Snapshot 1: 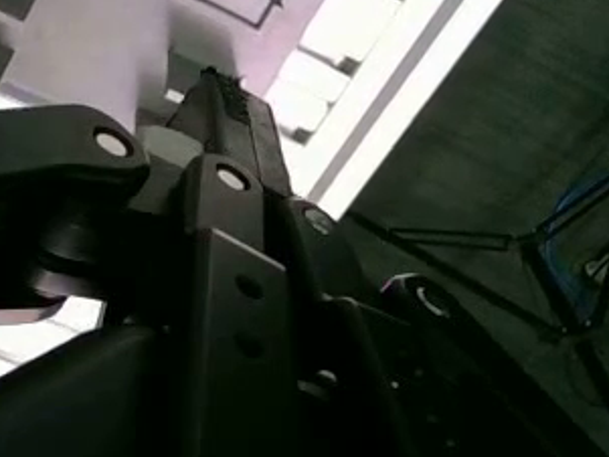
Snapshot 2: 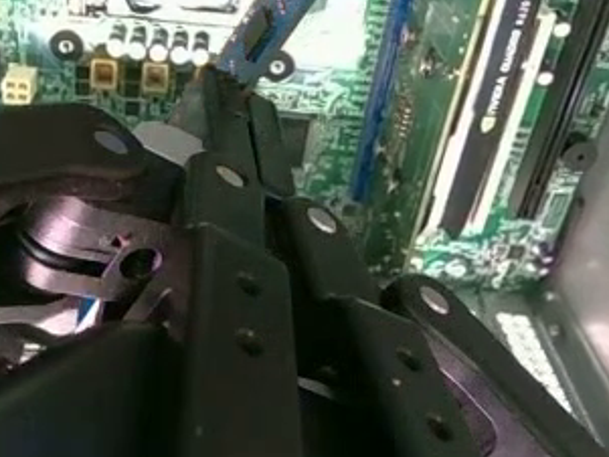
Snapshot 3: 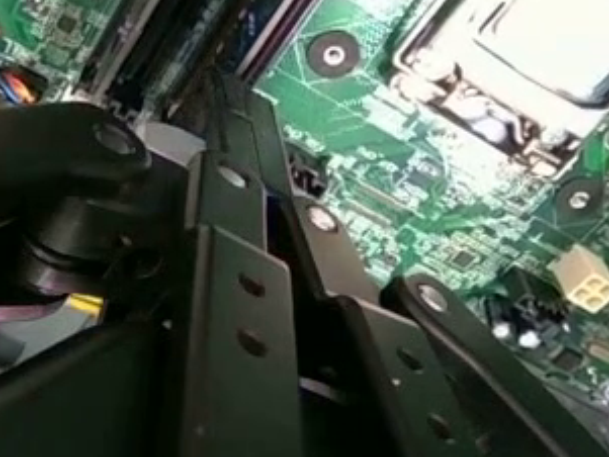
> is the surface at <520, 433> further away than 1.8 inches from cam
yes
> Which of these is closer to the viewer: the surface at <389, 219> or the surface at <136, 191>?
surface at <136, 191>
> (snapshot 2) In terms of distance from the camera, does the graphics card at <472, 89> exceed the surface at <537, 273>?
no
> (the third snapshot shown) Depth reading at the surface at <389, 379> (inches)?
3.7
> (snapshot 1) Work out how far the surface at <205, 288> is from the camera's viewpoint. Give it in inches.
3.6
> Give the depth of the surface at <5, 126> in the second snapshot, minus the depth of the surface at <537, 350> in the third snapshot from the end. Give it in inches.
-60.4
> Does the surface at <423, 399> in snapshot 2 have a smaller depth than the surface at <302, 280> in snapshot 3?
yes
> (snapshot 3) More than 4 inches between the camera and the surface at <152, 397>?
no
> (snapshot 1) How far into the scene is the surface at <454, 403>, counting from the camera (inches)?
3.8
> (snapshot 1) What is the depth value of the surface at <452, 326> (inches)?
4.6
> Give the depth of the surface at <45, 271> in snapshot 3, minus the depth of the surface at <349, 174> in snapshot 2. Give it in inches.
-8.0
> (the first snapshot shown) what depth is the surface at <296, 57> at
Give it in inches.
13.9
